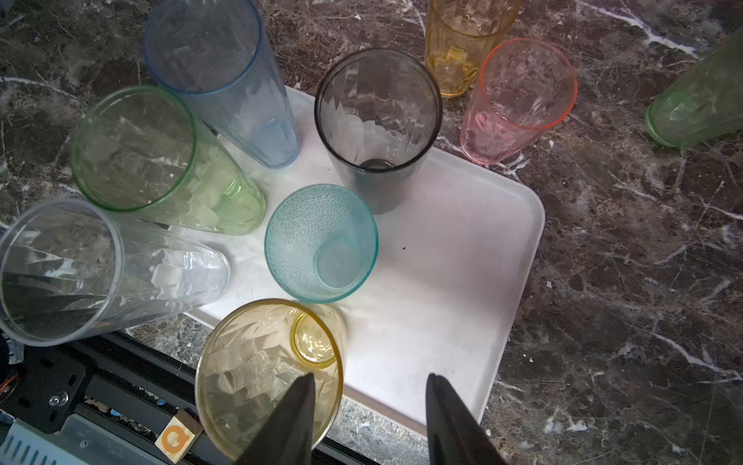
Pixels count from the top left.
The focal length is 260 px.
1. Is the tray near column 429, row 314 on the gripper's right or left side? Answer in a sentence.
With respect to the fingers, the tray near column 429, row 314 is located on the right.
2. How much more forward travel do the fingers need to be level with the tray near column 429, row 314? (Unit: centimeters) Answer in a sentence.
Only counting the approach direction, the tray near column 429, row 314 is forward of the fingertip plane by 15.8 centimeters.
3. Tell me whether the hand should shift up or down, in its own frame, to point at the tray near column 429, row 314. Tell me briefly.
You'd move down.
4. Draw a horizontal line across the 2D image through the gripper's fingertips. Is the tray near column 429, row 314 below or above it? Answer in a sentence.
In the 2D image, the tray near column 429, row 314 is above the gripper's fingertips.
